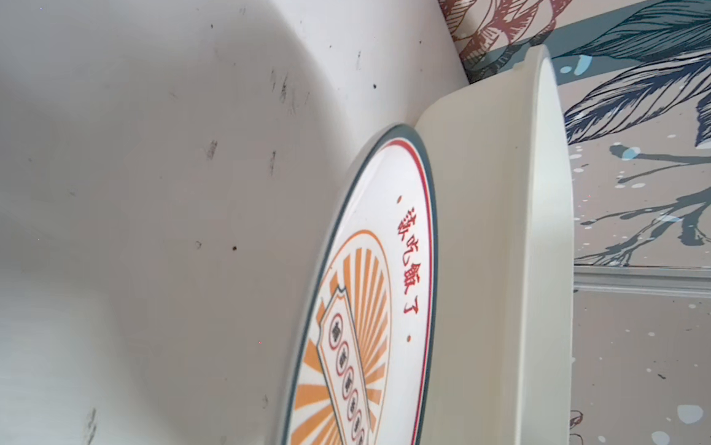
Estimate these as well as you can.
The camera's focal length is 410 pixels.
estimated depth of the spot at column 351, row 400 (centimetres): 16.5
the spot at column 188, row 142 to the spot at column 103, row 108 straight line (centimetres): 3.6
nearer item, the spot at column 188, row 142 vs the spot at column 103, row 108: spot at column 103, row 108
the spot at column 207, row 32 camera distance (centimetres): 16.7
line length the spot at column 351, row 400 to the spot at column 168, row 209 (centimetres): 10.0
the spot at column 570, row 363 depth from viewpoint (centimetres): 52.1
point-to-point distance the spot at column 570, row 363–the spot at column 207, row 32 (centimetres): 51.0
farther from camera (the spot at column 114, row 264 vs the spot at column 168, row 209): spot at column 168, row 209
